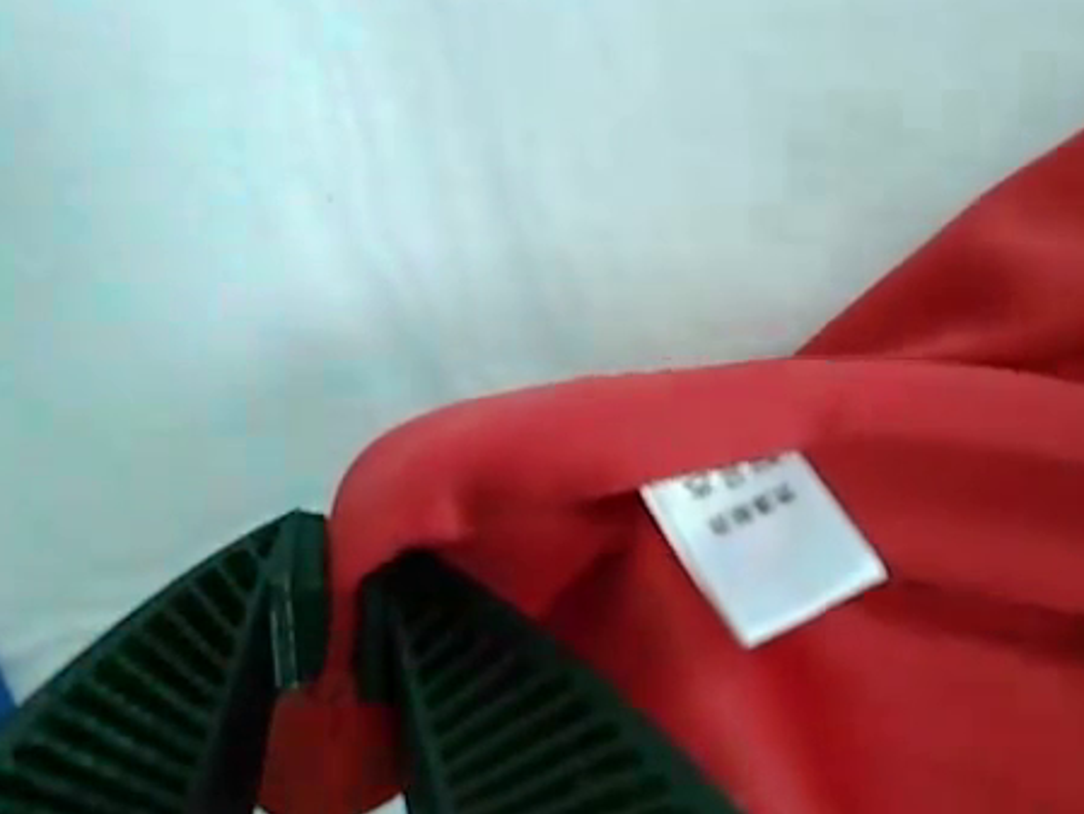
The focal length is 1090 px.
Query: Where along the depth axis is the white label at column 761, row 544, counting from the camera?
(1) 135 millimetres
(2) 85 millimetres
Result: (1)
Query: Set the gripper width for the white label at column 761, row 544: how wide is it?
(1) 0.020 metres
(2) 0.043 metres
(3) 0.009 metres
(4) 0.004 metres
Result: (1)
